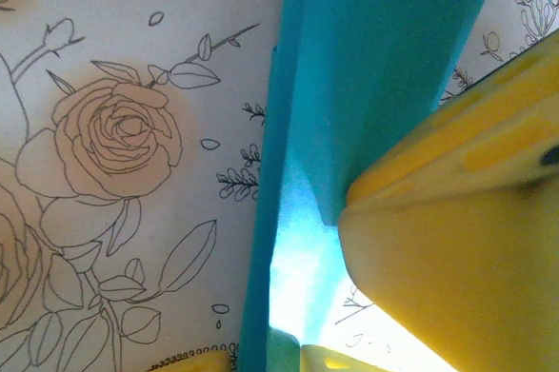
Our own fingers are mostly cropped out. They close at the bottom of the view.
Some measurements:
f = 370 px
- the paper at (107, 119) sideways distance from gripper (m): left: 0.034
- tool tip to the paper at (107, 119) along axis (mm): 13
